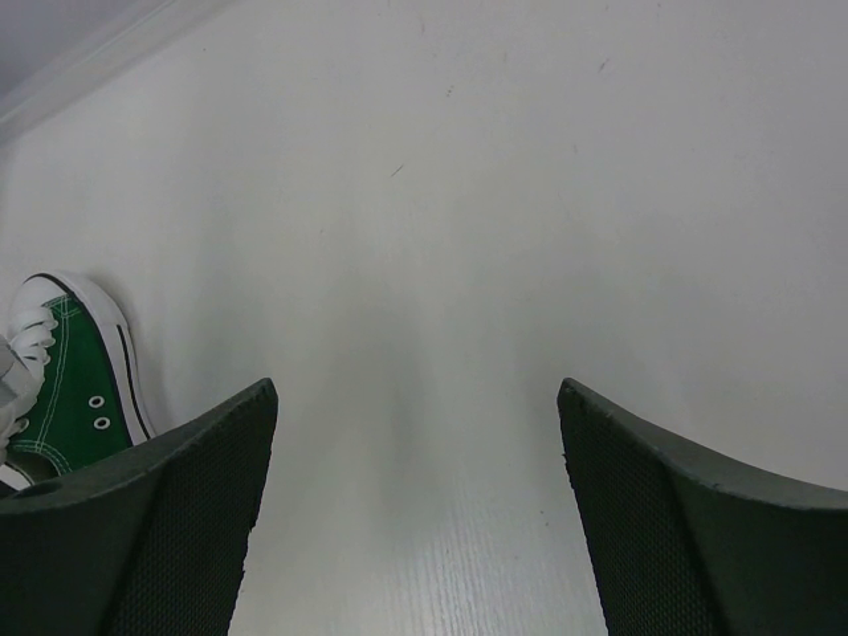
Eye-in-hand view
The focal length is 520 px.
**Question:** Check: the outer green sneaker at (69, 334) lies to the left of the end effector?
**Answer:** Yes

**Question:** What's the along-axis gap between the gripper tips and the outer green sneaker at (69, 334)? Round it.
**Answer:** Approximately 0.13 meters

